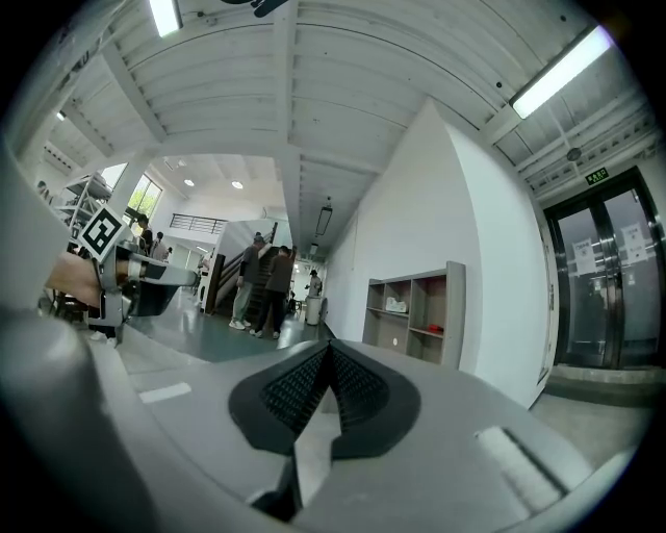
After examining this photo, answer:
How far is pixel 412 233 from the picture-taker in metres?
1.104

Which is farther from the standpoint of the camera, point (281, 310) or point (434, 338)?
point (281, 310)

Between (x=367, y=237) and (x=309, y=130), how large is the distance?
1.522m

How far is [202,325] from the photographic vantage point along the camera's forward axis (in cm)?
202.3

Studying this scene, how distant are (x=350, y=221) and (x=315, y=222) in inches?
37.45

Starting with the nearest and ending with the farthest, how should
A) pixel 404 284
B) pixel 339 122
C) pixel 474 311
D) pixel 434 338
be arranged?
pixel 474 311 → pixel 434 338 → pixel 404 284 → pixel 339 122

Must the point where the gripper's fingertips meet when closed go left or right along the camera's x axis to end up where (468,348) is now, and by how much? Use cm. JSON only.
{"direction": "right", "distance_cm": 59.8}

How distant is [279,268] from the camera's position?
246.2cm

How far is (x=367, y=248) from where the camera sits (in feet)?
6.572

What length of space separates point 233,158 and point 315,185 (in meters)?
4.363

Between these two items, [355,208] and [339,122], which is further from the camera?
[355,208]

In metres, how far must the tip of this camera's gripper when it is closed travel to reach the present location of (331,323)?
3.416

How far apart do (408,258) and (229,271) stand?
12.818 feet

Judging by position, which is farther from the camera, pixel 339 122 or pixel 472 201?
pixel 339 122

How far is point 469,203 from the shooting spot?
616 mm

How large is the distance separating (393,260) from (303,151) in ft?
5.245

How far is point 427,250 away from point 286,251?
2250 mm

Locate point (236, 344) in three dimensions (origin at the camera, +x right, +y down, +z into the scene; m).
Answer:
(-1.277, 1.055, 1.793)

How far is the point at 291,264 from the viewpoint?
8.447 feet

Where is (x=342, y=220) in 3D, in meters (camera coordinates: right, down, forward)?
(0.250, -1.039, 3.511)

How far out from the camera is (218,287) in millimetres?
2887

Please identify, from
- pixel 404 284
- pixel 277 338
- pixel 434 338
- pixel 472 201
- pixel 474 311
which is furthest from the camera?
pixel 277 338

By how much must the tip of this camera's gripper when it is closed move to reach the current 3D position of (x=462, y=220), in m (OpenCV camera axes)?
(0.687, -0.289, 0.557)

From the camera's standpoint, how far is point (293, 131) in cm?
150.5

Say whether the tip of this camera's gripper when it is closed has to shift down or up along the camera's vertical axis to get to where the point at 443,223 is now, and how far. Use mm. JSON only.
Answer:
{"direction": "up", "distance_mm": 303}

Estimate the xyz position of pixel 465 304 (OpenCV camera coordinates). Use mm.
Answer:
(602, 176, 572)

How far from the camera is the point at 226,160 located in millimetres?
4381
